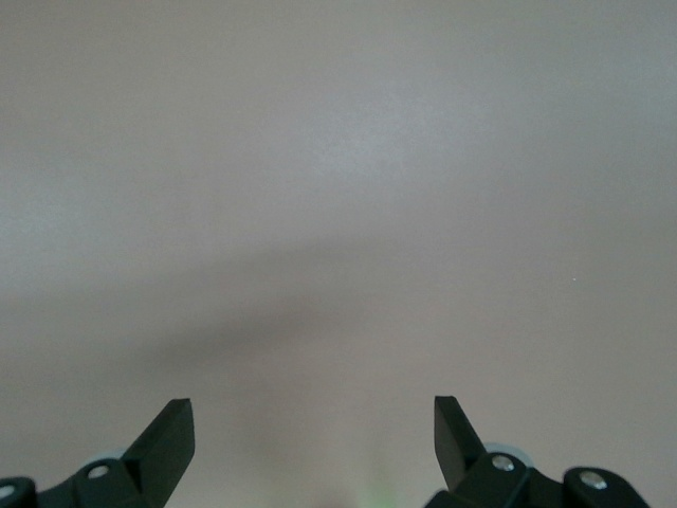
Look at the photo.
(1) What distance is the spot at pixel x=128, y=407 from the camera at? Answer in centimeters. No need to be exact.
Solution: 66 centimeters
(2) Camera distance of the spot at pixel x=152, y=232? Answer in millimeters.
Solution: 614 millimeters
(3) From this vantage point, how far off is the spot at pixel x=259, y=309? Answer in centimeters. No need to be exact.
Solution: 64 centimeters
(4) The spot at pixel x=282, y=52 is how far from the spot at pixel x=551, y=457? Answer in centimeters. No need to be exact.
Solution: 79 centimeters
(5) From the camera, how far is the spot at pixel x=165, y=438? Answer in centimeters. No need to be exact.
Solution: 13 centimeters
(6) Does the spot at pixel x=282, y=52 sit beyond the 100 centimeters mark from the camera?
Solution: No
